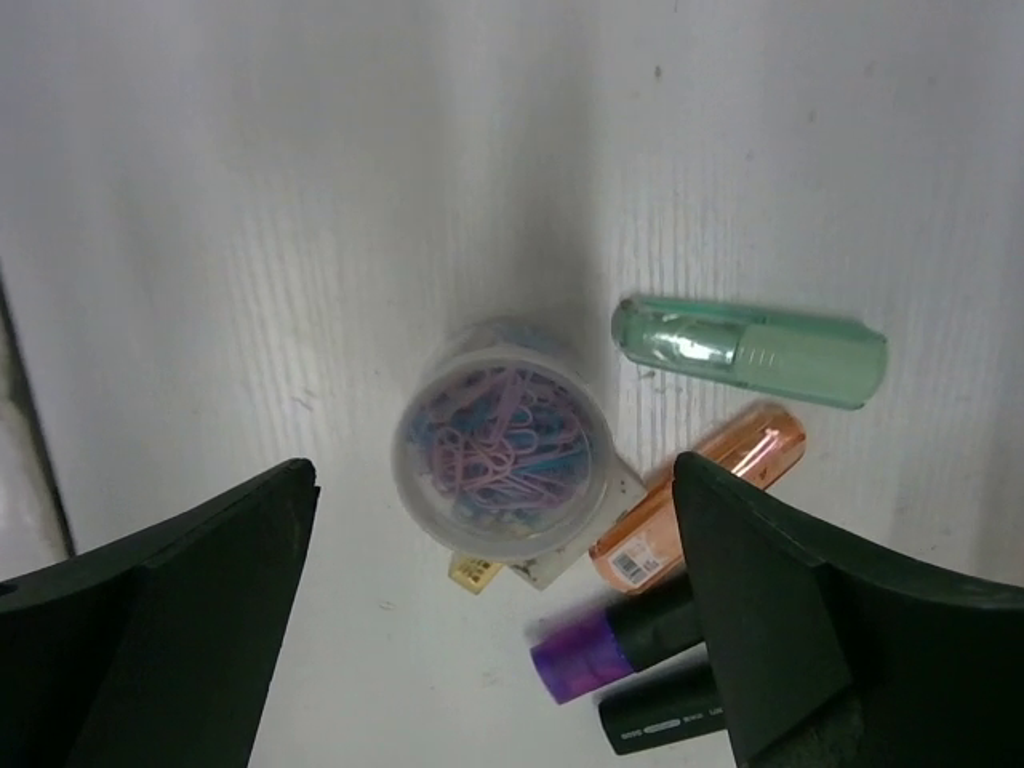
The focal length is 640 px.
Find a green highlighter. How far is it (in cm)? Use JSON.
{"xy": [826, 360], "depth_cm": 19.9}
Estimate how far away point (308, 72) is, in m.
0.19
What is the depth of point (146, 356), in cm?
21.5
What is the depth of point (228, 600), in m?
0.10
